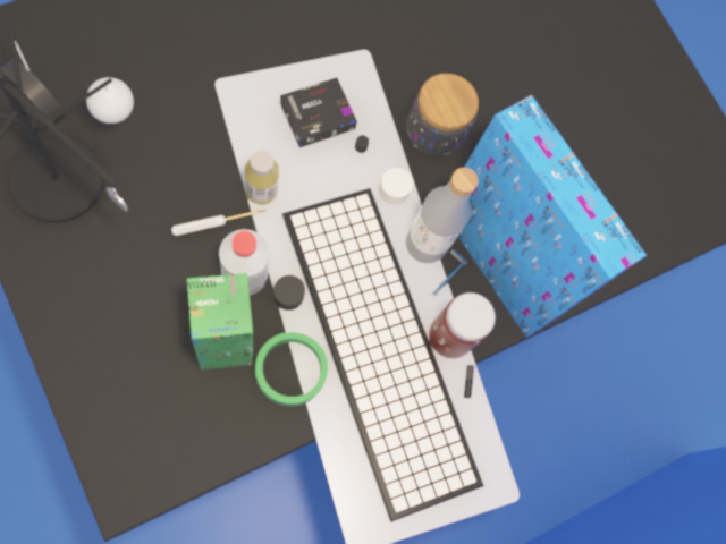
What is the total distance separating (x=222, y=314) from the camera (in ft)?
3.142

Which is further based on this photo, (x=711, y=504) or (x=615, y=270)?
(x=711, y=504)

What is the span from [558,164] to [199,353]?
0.467 metres

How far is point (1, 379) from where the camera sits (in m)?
1.756

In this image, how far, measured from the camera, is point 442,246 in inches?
44.65

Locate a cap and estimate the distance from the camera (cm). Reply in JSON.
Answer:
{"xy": [395, 186], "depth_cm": 120.0}

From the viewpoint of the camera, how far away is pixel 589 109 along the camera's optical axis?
1312mm

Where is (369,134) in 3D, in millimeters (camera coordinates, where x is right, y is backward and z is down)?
(9, -1250, -199)

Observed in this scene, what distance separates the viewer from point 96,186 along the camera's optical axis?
1166 millimetres

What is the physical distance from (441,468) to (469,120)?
46.6 cm

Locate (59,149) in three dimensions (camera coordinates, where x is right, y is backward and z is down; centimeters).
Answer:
(-41.0, -117.4, -16.6)

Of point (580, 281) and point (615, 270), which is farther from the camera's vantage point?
point (580, 281)

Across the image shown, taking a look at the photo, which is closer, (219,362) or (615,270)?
(615,270)

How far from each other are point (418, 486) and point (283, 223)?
0.397m

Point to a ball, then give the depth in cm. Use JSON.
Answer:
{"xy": [110, 101], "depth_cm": 103.4}

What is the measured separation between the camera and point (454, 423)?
3.708 feet

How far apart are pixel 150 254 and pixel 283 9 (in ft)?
1.397

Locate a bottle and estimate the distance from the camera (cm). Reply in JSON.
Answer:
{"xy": [261, 178], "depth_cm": 112.4}

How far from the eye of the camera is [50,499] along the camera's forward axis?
1.702m

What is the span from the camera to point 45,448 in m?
1.728
